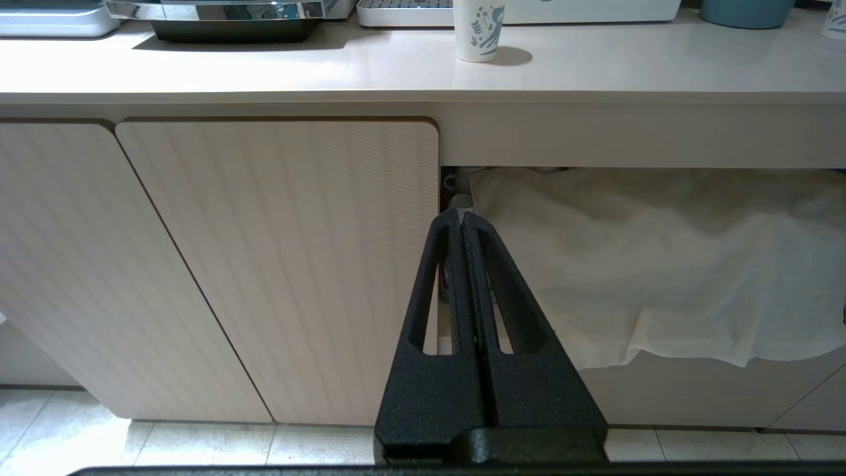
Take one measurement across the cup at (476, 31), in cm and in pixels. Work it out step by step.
Real span ≈ 5.5 cm
Edges: (455, 31), (500, 31)
Span in pixels = 500 - 455 = 45 px
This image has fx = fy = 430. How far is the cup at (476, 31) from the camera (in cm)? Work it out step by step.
Depth = focal length · real span / span in pixels = 430 · 5.5 / 45 = 52.6 cm
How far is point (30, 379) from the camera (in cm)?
118.7
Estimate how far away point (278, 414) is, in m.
1.038
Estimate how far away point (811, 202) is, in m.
0.786
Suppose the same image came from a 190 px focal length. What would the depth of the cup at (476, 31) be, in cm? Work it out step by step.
Depth = focal length · real span / span in pixels = 190 · 5.5 / 45 = 23.2 cm
